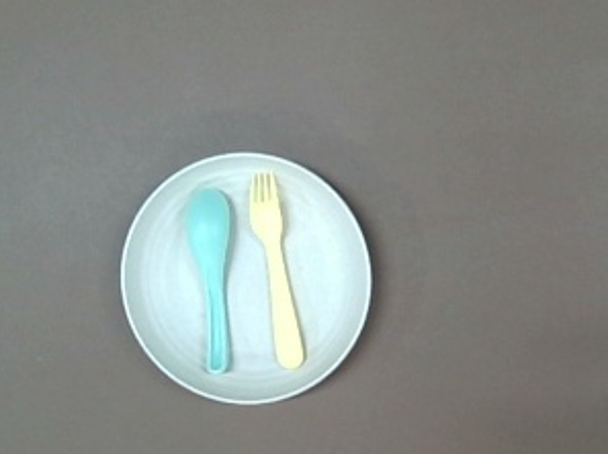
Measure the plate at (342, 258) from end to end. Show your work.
Real span ≈ 20.2 cm
Opposite edges: (119, 279), (371, 279)
Span in pixels = 371 - 119 = 252 px
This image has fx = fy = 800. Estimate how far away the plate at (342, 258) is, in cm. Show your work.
Depth = focal length · real span / span in pixels = 800 · 20.2 / 252 = 64.1 cm
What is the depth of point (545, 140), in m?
0.638
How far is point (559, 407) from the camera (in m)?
0.652
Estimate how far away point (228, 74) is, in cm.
63.5
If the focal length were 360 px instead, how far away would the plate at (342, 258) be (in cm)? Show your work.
Depth = focal length · real span / span in pixels = 360 · 20.2 / 252 = 28.9 cm
